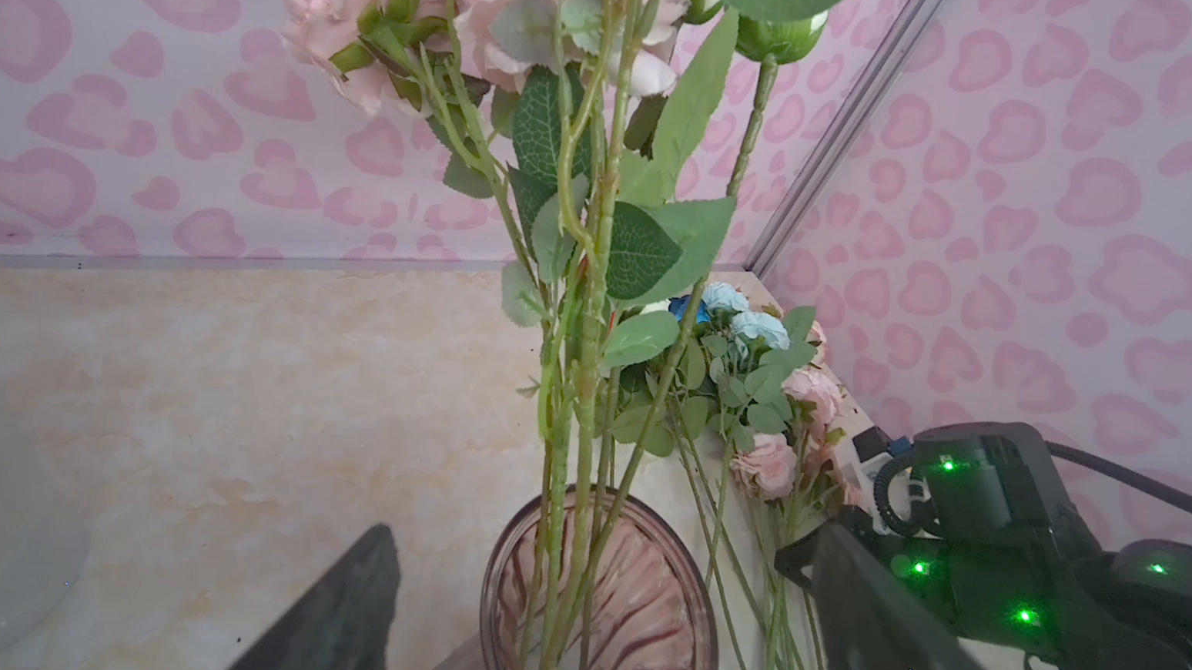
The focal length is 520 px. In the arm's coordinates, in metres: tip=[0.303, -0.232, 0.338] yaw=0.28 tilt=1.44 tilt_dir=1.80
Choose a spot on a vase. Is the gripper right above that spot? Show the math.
Vase: at (653, 628)
Going straight down, the gripper lands: below the image
Gap right in the image ~ 0.079 m
Gap up in the image ~ 0.052 m
Image right, in the arm's axes = (cos(yaw), sin(yaw)) = (cos(0.28), sin(0.28)) = (0.961, 0.276)
Image up, in the arm's axes = (-sin(yaw), cos(yaw)) = (-0.276, 0.961)
Move = gap right * image right + gap up * image up = 0.079 * (0.961, 0.276) + 0.052 * (-0.276, 0.961) = (0.062, 0.072) m
Target = tip + move = (0.303, -0.232) + (0.062, 0.072) = (0.365, -0.160) m
Length of the move = sqrt(0.062**2 + 0.072**2) = 0.095 m
Lined up (within 0.02 m)? 0.095 >= 0.02, so no
